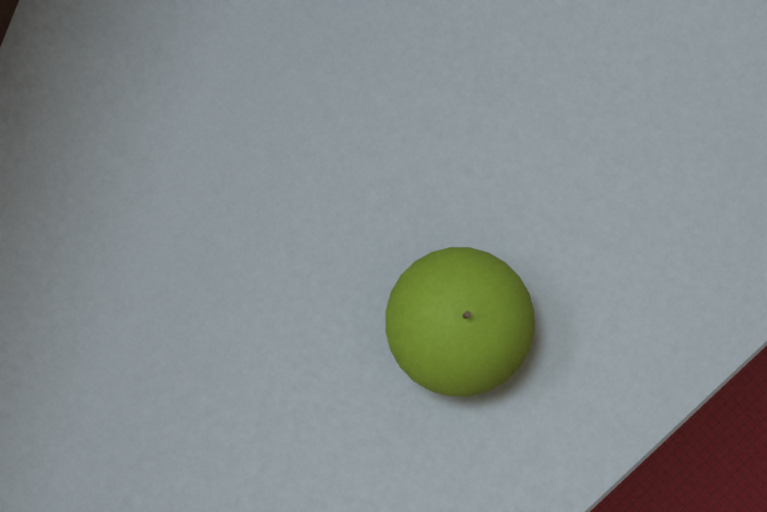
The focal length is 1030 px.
From the look of it, the spot at (x=488, y=362) is 43.1 cm from the camera.
In the real scene, the spot at (x=351, y=450) and the spot at (x=5, y=494) are separated by 16.1 cm, point to point.
In this image, the depth of the spot at (x=512, y=329) is roughly 43.2 cm.
